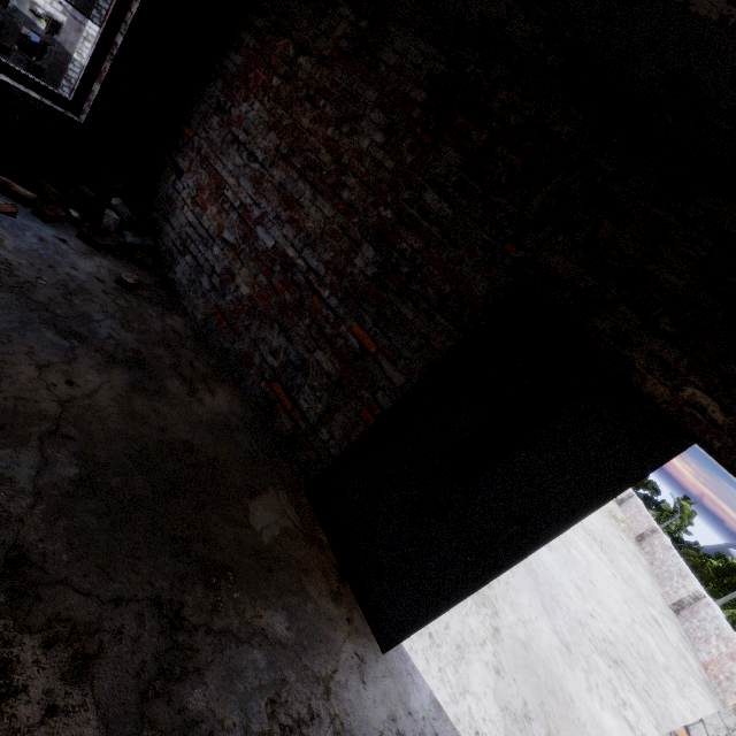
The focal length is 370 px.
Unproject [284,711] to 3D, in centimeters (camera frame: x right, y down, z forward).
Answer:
(-40, 163, 175)

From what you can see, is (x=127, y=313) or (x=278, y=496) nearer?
(x=278, y=496)

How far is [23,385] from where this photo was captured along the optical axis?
2.01 m

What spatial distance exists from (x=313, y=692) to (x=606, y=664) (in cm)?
444

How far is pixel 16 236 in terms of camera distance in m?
2.80

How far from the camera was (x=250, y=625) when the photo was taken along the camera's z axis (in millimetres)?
1923

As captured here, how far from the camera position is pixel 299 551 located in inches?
97.9

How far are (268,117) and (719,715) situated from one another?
5.13 meters

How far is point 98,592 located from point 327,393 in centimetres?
173

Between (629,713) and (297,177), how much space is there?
20.9 feet

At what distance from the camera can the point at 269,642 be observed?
1928 millimetres

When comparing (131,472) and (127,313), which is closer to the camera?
(131,472)

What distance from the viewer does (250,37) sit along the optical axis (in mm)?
3457

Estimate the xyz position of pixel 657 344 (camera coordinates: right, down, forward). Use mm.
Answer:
(1530, -125, 1947)

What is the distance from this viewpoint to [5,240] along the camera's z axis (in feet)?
8.80

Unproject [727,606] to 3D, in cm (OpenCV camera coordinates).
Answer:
(3052, 2026, 3125)

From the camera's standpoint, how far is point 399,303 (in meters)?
2.64

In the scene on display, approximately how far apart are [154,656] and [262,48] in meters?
4.53

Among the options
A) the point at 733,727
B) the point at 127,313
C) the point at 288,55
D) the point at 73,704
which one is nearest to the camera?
the point at 73,704

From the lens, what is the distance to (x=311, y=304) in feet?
9.82

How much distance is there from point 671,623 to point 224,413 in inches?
409

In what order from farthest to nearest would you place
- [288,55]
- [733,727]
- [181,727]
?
[288,55] > [733,727] > [181,727]

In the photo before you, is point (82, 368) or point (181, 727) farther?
point (82, 368)
